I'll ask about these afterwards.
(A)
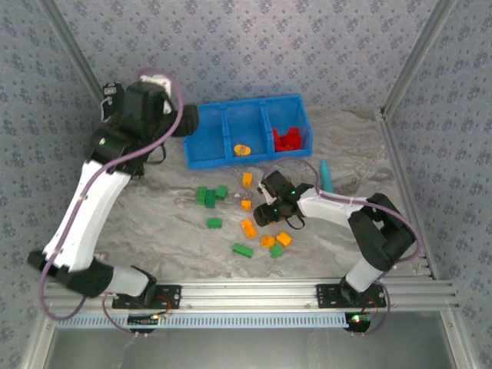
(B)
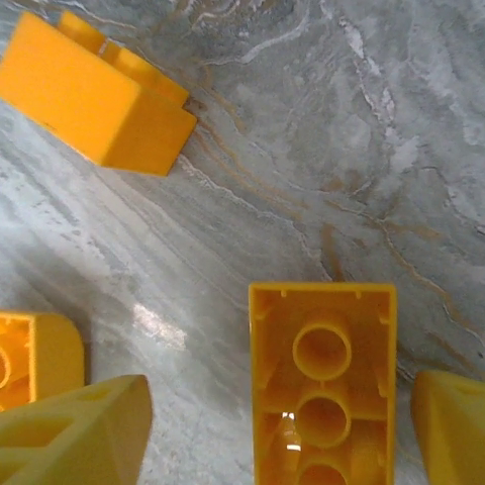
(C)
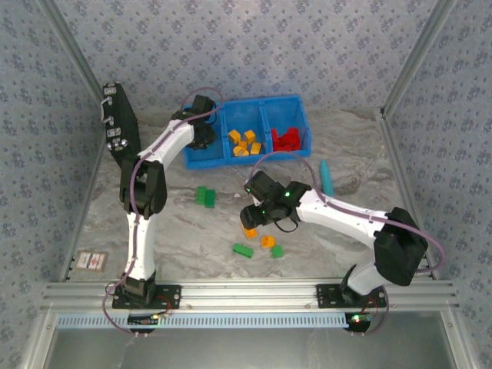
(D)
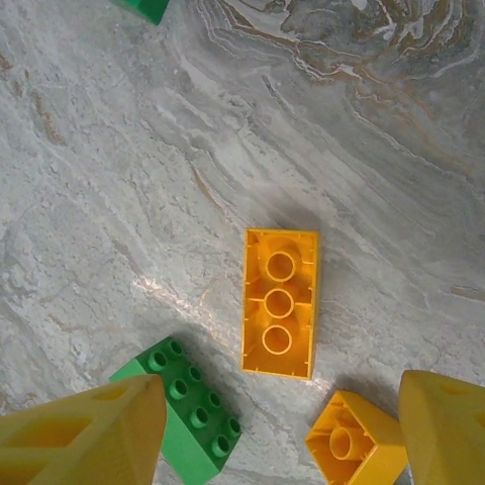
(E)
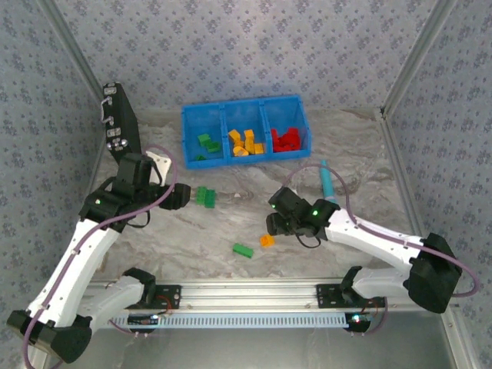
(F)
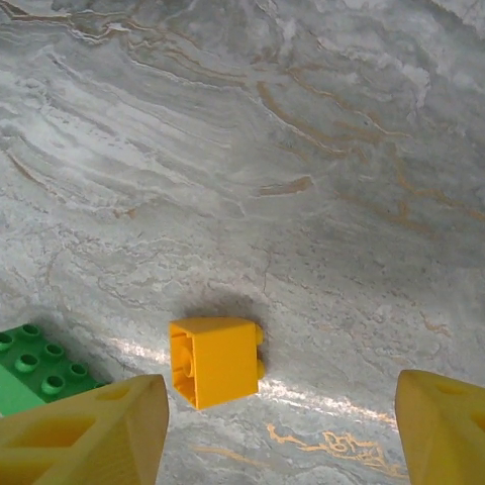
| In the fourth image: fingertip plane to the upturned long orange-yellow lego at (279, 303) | 75 mm |
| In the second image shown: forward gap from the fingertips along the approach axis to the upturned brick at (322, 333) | 8 mm |
